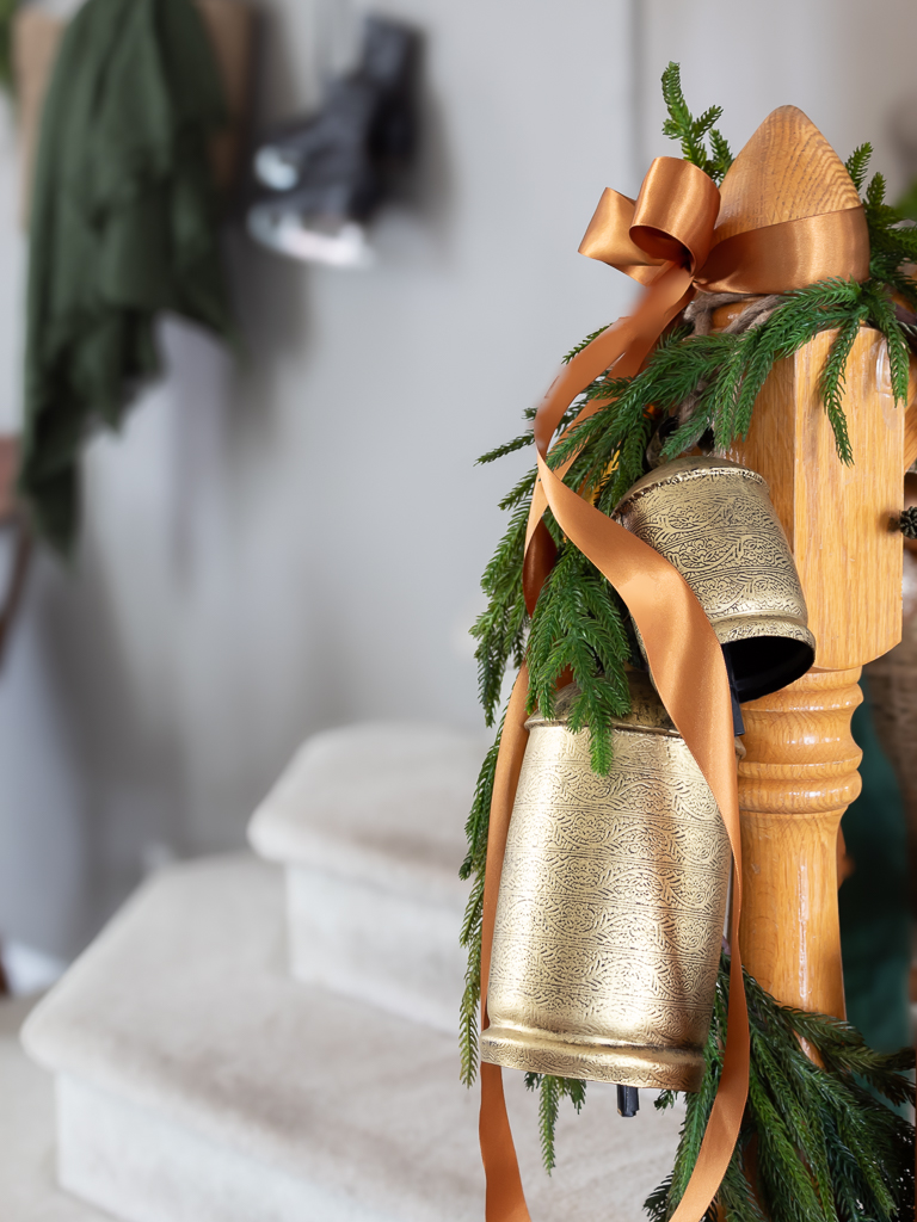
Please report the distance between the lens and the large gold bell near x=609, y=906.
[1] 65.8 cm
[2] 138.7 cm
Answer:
1
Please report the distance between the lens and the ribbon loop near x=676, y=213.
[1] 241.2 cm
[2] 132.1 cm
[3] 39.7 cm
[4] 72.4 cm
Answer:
4
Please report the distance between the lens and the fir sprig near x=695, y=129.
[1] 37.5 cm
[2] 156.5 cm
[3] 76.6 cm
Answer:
3
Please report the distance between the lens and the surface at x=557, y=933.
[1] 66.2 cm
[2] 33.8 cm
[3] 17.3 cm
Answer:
1
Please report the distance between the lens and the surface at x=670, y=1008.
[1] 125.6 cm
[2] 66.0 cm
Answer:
2
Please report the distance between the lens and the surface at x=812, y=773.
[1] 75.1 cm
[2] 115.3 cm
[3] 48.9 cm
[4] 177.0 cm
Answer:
1
